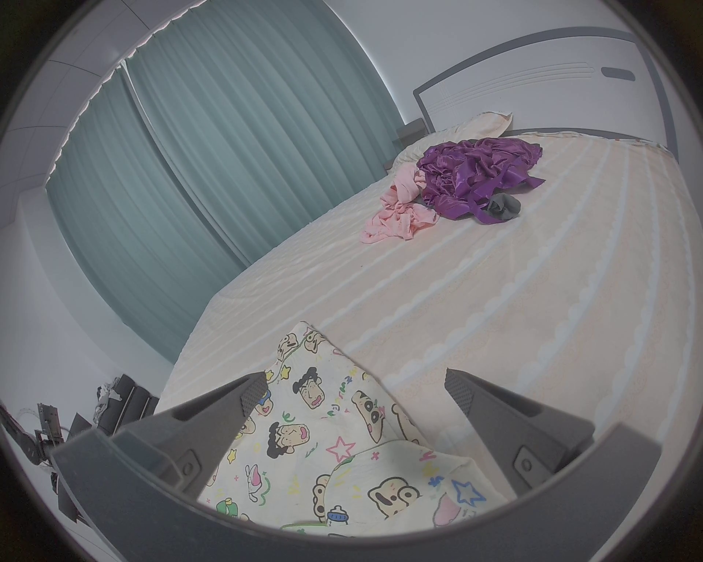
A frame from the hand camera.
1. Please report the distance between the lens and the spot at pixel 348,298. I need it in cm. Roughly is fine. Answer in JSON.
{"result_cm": 33}
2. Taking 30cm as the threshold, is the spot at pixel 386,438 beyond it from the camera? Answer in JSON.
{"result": false}
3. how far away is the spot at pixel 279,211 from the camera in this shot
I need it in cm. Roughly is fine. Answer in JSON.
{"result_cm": 136}
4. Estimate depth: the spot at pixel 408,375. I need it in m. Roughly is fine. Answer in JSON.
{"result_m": 0.18}
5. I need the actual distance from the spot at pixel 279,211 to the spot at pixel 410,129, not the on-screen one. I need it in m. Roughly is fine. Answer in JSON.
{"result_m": 1.25}
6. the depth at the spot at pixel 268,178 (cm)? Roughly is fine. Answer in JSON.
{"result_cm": 124}
